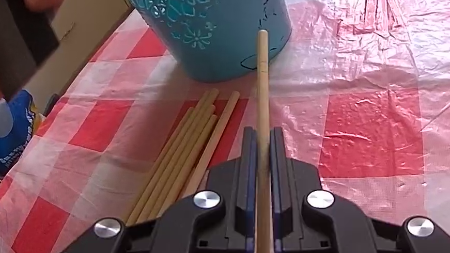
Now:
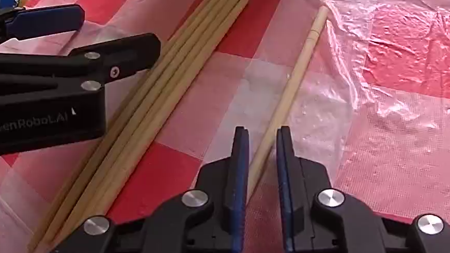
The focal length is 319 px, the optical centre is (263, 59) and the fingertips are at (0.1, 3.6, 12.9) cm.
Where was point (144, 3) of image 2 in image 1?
[134, 129]
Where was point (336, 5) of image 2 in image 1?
[292, 108]
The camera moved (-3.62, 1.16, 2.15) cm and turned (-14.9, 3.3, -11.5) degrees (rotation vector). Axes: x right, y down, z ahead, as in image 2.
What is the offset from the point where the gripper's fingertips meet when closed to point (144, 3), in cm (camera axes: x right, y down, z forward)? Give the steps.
Match in image 1: (134, 129)
Lens distortion: too large to triangulate
Depth by eye ≈ 20.6 cm
Right of the camera ≈ -8.2 cm
Down from the camera ≈ -3.9 cm
From the fingertips = (right, down, depth) - fingertips = (-8.2, -3.9, 20.6) - (0.1, 3.6, 12.9) = (-8.3, -7.5, 7.7) cm
Between the fingers? no
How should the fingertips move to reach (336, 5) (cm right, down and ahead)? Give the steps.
Match in image 1: (292, 108)
Lens distortion: small
With the camera's turn undone = (292, 108) rotated by (14.9, -3.3, 11.5) degrees = (271, 28)
Parallax in x = 271 - 336 = -65 px
Pixels from centre = 271 - 263 = 8 px
Depth = (focal length × move right - pixels from centre × move ahead) / parallax = (319 × (-3.62) - 8 × 2.15) / (-65) = (-1154.78 - 17.2) / (-65) = -1171.98 / (-65) = 18.0 cm
Right of the camera = (x - centre x) × depth / focal length = (336 - 263) × 18.0 / 319 = 4.1 cm
Down from the camera = (y - centre y) × depth / focal length = (5 - 59) × 18.0 / 319 = -3.0 cm
From the fingertips = (right, down, depth) - fingertips = (4.1, -3.0, 18.0) - (0.1, 3.6, 12.9) = (4.0, -6.6, 5.1) cm
Between the fingers? no
